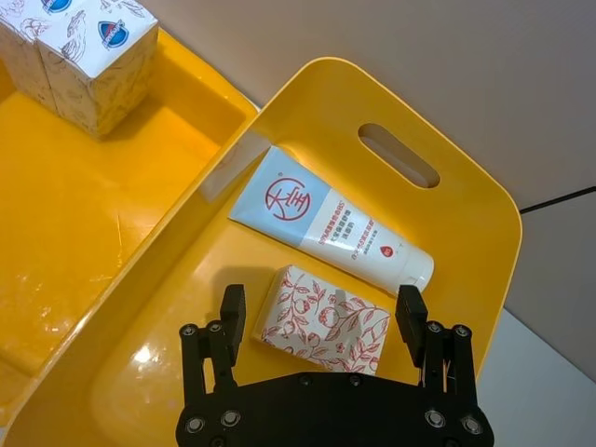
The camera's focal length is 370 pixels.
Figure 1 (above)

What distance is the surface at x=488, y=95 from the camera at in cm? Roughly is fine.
22

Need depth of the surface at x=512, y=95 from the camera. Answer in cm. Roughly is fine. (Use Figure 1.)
21

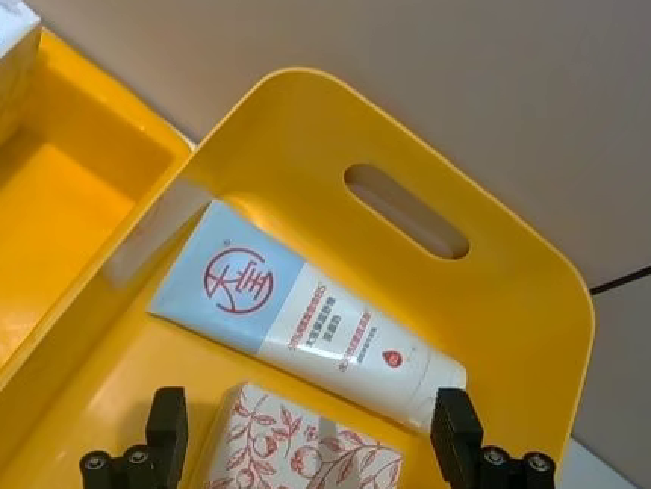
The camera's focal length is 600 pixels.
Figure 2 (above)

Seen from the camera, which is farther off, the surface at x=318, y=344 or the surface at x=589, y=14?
surface at x=318, y=344

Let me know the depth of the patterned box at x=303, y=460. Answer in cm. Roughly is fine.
29

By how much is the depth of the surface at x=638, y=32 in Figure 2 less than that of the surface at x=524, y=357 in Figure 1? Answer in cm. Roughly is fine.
17

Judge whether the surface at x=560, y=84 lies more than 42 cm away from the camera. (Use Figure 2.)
No

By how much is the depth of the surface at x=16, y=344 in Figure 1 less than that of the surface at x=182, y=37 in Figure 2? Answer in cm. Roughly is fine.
7

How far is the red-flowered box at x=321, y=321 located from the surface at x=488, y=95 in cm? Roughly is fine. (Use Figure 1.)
19

